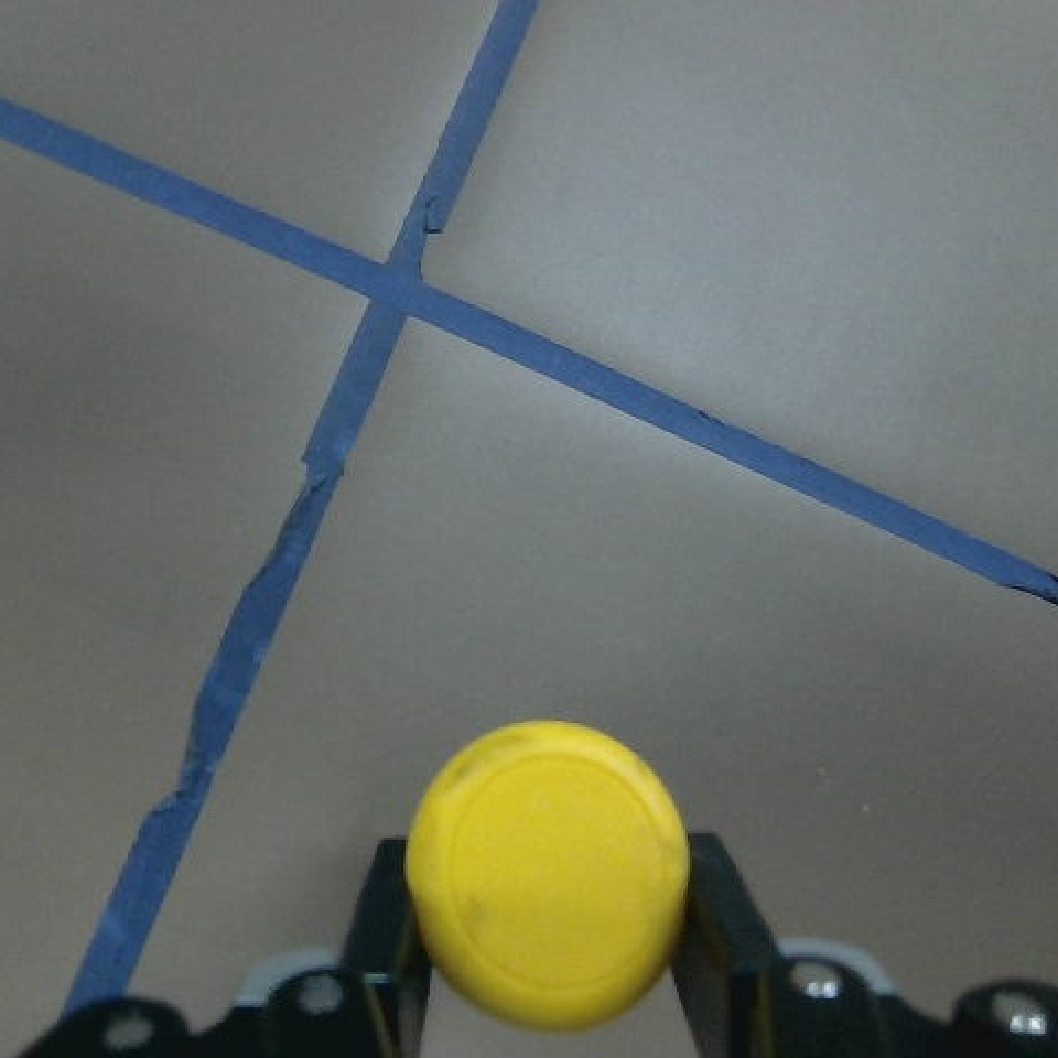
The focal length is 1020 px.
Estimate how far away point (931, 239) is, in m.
0.313
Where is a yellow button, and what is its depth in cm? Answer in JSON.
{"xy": [547, 843], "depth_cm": 14.3}
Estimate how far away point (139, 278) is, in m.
0.240
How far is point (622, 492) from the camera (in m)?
0.264
